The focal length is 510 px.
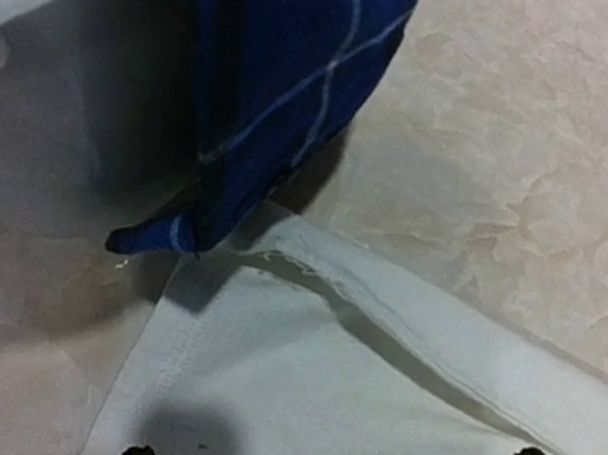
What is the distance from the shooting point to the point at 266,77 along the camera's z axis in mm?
86

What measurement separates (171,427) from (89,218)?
0.256 feet

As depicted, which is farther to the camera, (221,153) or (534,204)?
(534,204)

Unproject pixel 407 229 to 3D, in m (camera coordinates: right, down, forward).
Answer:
(0.042, 0.001, 0.207)

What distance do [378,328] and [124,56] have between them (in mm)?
139

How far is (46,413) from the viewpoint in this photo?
16.7 centimetres

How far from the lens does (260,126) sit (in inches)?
3.75

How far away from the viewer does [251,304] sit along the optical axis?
7.48 inches

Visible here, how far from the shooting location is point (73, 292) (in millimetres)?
184

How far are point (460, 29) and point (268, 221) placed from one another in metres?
0.151

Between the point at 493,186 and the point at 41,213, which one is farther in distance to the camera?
the point at 493,186

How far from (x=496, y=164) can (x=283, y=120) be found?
0.498 feet

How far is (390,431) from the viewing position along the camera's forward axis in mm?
178

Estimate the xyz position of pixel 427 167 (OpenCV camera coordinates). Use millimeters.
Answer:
(54, -26, 218)

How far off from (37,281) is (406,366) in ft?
0.481

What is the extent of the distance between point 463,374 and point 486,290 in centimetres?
3.6

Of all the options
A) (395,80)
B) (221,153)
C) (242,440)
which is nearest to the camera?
(221,153)

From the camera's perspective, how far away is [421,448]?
176mm

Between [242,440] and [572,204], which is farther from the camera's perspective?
[572,204]

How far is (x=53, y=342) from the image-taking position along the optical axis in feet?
0.579

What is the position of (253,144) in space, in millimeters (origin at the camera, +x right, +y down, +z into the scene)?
(-10, -16, 98)

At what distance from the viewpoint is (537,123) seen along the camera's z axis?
23.5cm

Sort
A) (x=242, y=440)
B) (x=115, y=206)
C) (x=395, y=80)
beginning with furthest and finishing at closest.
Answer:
(x=395, y=80) → (x=242, y=440) → (x=115, y=206)
